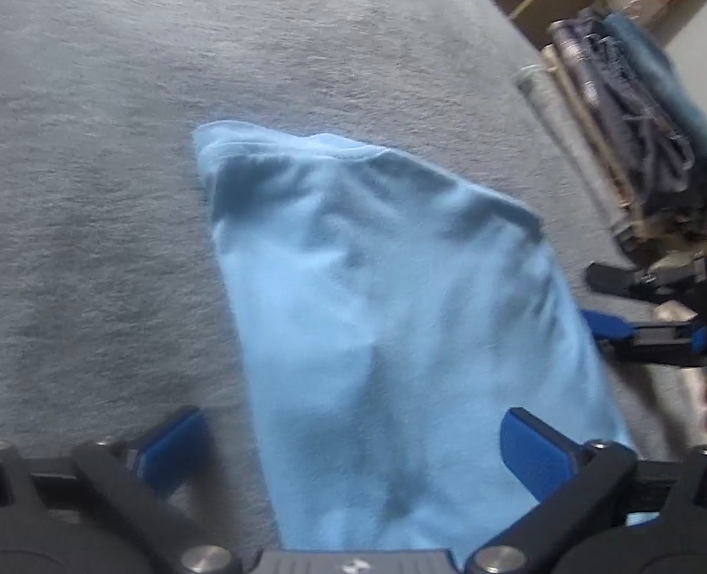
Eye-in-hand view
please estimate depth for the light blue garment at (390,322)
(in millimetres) 199
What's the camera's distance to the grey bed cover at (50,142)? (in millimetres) 158
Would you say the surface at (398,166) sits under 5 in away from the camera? no
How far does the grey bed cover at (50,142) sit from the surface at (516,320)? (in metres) 0.230
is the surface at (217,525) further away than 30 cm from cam no
